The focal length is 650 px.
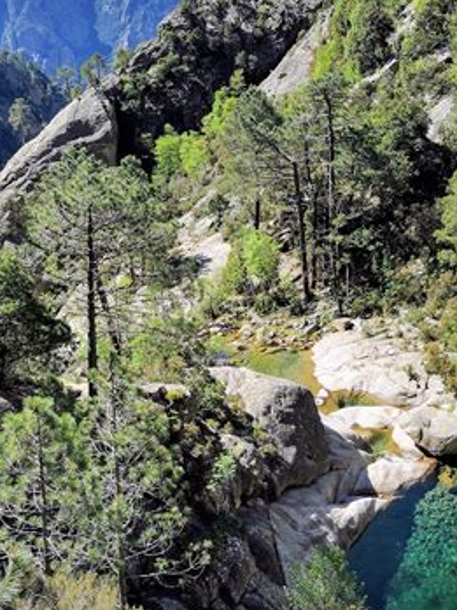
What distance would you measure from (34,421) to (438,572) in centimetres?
1432

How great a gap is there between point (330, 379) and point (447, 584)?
47.2 feet

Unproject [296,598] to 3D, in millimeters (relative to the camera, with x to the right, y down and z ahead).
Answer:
(1667, 7140, 15618)

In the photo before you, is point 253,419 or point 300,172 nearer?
point 253,419

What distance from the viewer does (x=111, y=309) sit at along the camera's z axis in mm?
19687

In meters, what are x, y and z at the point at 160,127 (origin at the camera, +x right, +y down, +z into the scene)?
(-7.71, -20.11, 73.64)

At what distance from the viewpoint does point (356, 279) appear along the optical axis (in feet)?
137

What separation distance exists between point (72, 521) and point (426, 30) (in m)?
53.9

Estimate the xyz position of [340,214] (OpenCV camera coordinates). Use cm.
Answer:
(715, -573, 4115)

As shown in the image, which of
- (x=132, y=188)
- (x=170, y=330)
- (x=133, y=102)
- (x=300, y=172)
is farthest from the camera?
(x=133, y=102)

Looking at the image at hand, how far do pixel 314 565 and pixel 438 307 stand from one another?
2141cm

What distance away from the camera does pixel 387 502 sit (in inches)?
903

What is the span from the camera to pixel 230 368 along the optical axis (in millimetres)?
25000

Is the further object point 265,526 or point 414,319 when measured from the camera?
point 414,319

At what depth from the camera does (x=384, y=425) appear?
91.0ft

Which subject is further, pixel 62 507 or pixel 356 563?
pixel 356 563

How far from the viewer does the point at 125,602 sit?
12106 millimetres

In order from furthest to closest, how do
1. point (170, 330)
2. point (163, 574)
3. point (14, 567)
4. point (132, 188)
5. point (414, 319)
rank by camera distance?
point (414, 319), point (170, 330), point (132, 188), point (163, 574), point (14, 567)

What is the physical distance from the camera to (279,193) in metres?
46.4

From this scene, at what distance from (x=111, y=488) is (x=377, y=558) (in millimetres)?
12225

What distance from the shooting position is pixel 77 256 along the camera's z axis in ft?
61.3

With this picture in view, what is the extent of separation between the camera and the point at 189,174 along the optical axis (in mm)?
68565

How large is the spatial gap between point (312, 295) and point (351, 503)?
71.2 ft
